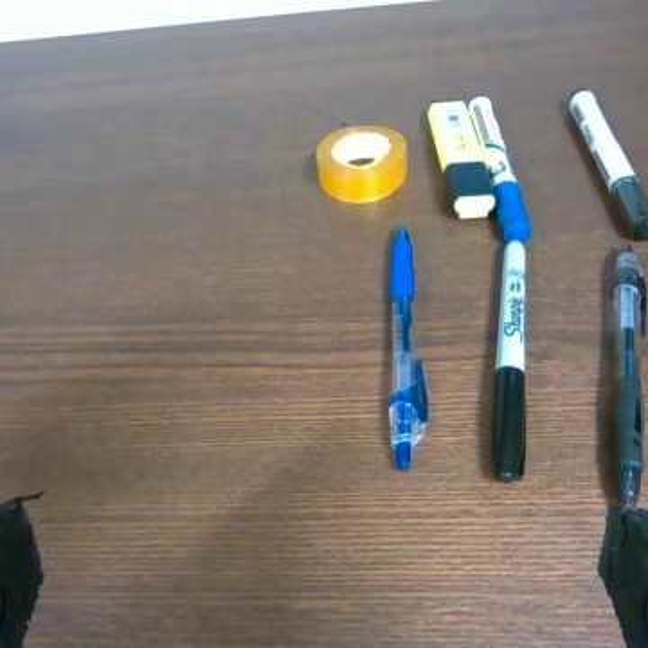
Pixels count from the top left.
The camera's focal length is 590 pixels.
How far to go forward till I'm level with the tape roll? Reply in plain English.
About 29.2 cm.
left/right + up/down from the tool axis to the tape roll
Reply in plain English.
Roughly 1.9 cm right and 1.7 cm up.
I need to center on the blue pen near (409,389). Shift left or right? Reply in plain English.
Right!
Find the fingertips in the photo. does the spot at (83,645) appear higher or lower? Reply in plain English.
In the photo, the spot at (83,645) appears lower than the fingertips.
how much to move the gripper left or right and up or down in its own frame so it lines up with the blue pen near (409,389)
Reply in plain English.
The gripper should go 3.4 cm right and 5.8 cm down.
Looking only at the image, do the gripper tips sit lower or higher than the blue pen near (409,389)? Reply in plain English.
The gripper tips are lower in the image.
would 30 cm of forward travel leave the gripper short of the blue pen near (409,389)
No
